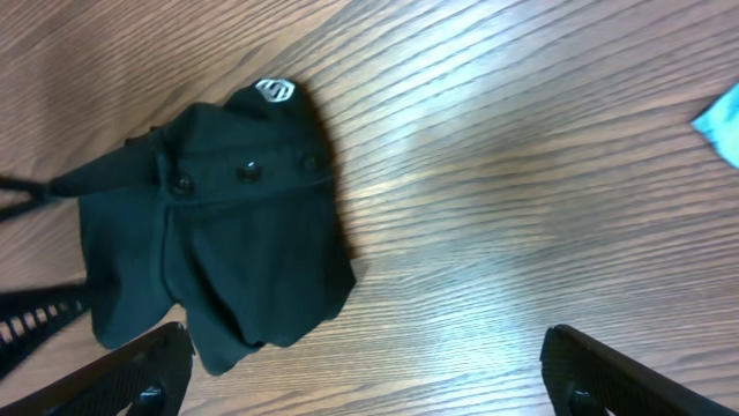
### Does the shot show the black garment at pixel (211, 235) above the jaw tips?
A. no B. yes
B

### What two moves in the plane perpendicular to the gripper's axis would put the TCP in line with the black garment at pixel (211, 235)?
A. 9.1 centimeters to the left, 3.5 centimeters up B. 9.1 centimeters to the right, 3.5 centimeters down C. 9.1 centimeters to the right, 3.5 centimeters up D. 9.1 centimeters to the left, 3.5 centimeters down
D

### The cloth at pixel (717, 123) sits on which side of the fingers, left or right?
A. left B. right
B

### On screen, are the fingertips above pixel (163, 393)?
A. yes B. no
A

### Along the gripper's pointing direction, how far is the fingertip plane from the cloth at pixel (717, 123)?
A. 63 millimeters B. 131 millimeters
B

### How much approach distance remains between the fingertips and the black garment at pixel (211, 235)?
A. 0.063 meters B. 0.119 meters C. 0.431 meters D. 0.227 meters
B

